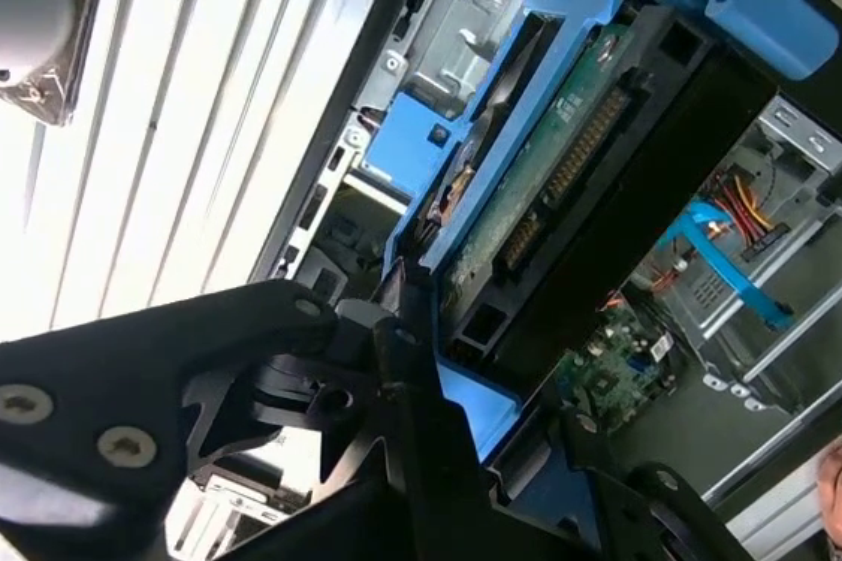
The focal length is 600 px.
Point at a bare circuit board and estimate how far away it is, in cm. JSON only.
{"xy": [588, 103], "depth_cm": 11.2}
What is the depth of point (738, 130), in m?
0.106
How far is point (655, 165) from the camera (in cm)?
10.9
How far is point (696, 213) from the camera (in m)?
0.331
